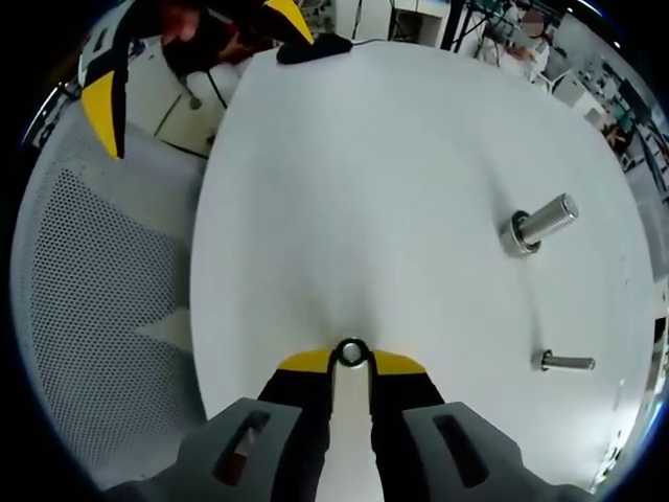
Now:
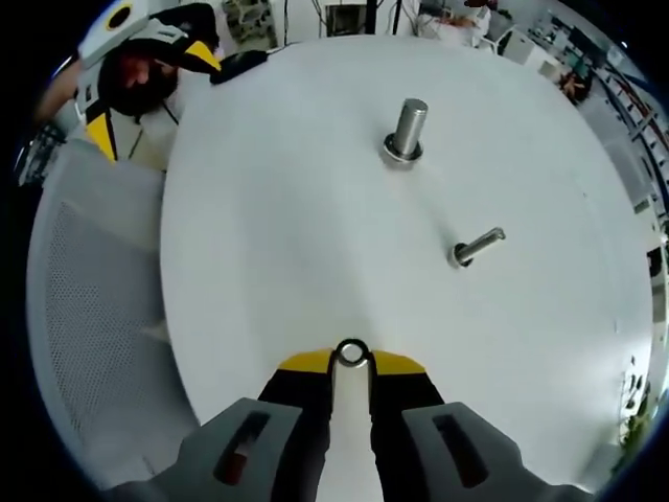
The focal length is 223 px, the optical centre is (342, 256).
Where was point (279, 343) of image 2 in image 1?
[359, 443]
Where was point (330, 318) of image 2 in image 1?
hidden
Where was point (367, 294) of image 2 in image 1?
[462, 400]
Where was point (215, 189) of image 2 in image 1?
[285, 224]
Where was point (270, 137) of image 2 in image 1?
[371, 163]
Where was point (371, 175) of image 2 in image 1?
[492, 259]
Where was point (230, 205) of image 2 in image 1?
[310, 258]
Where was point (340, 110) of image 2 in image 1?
[456, 151]
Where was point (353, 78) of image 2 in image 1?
[462, 109]
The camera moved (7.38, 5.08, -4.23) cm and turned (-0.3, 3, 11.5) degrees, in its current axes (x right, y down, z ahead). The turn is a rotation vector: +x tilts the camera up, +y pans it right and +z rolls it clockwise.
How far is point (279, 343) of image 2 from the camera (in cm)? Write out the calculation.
In image 1: (359, 443)
Lens distortion: too large to triangulate
Depth by eye: about 14.6 cm
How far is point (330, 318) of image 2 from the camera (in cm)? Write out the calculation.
In image 1: hidden, so can't triangulate
Depth by eye: about 15.1 cm
